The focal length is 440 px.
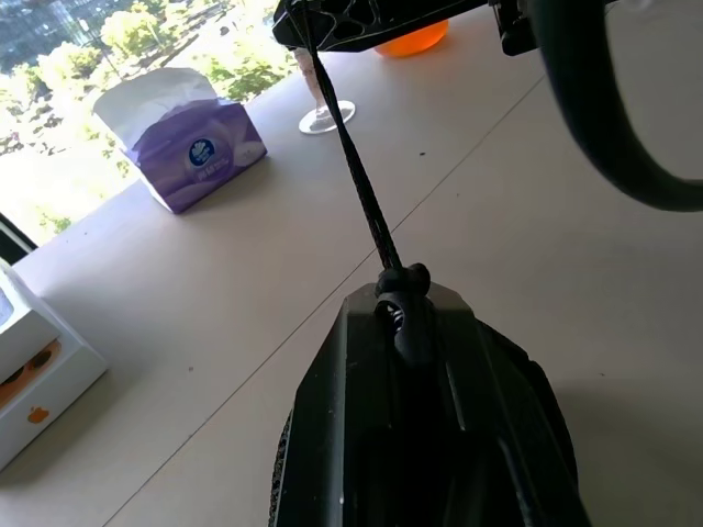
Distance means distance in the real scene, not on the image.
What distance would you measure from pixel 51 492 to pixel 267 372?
13.9 centimetres

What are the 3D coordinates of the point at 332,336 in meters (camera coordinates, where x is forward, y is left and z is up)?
(0.074, 0.003, -0.012)

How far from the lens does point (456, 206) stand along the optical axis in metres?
0.293

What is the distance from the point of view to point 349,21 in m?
0.115

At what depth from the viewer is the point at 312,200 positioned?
372 millimetres

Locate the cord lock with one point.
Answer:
[402, 289]

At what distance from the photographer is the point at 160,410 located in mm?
260

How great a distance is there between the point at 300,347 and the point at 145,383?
0.111 m

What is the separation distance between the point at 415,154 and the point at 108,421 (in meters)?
0.296

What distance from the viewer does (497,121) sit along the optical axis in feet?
1.163

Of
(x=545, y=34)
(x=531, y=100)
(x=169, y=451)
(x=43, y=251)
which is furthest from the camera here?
(x=43, y=251)

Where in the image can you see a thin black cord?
[360,186]

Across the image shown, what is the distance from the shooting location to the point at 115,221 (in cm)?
50.2

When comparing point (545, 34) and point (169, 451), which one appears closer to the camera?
point (545, 34)

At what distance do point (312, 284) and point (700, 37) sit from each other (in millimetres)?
355

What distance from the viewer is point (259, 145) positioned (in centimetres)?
46.3

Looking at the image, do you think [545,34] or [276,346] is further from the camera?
[276,346]

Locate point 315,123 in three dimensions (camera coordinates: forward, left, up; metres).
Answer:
(0.482, 0.039, 0.160)

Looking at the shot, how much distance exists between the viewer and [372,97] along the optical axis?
0.485m
